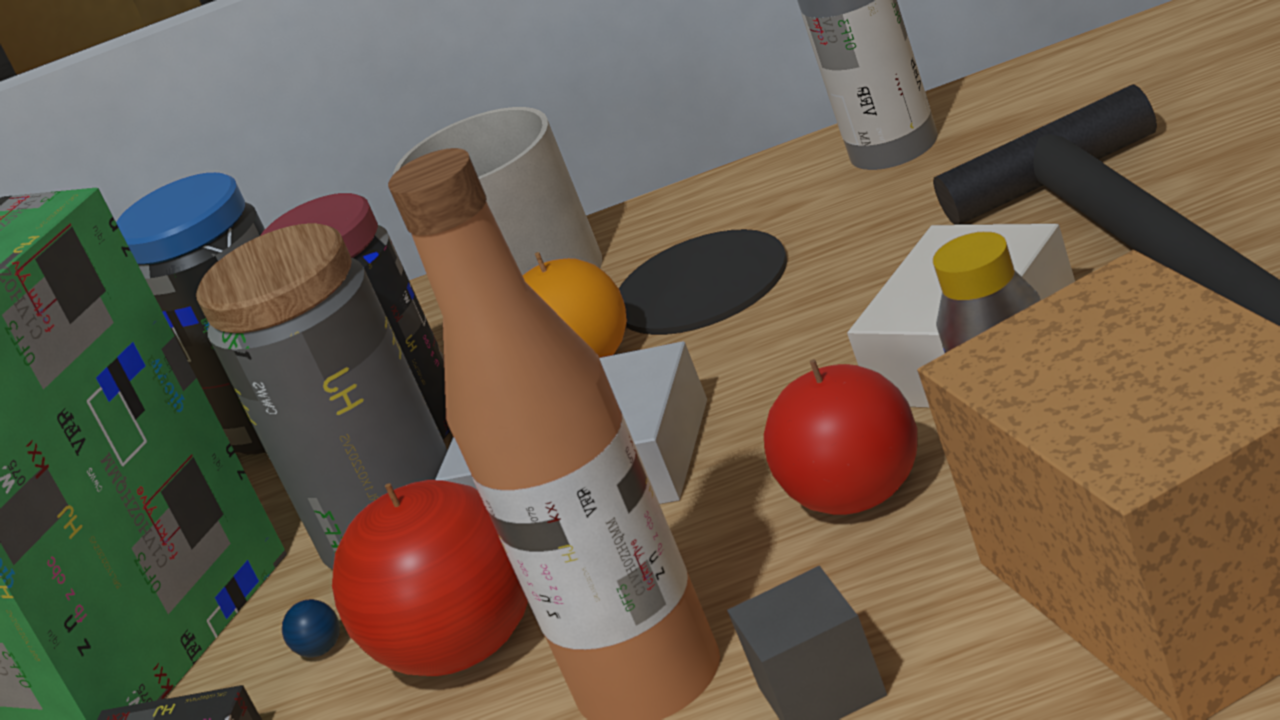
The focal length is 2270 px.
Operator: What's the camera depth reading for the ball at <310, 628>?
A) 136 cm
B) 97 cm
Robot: B
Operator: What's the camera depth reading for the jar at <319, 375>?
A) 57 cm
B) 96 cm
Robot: B
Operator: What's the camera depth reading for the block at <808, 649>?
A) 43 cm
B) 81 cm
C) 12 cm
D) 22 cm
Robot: B
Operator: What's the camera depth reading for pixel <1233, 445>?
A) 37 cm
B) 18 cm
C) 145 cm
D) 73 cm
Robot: D
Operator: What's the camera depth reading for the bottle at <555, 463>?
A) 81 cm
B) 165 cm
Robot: A
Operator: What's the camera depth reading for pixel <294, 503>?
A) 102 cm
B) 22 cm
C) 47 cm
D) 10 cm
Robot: A
